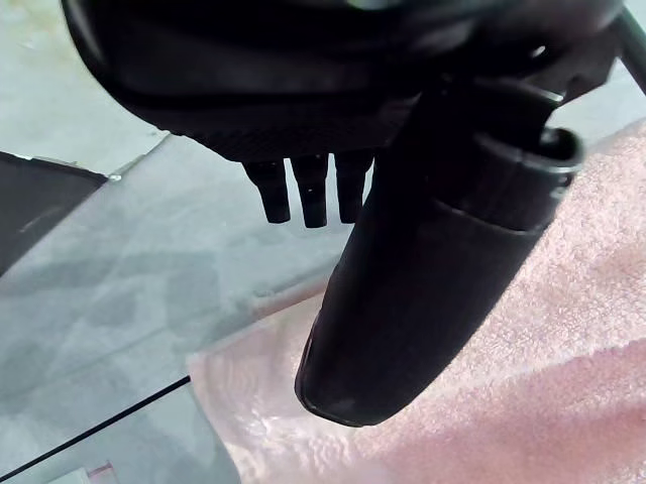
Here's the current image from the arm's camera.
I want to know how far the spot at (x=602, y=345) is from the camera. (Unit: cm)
14.6 centimeters.
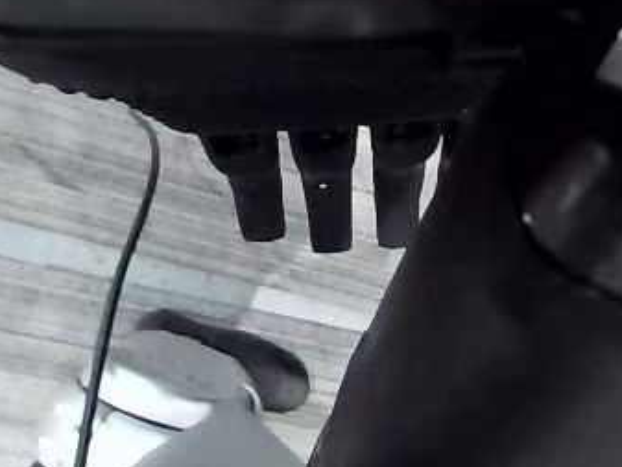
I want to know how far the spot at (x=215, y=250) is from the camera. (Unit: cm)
61.6 centimeters.
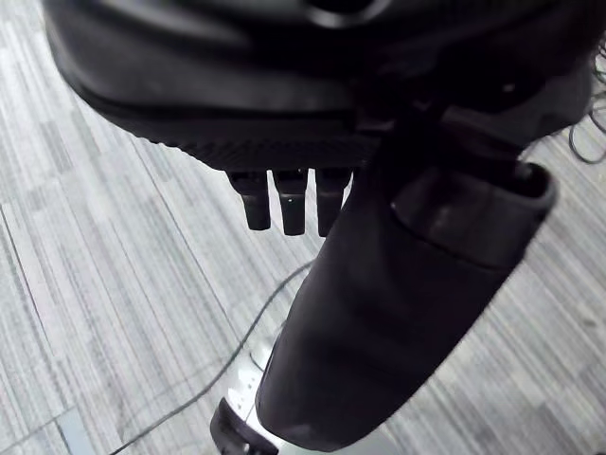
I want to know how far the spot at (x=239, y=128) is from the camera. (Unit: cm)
5.6 centimeters.
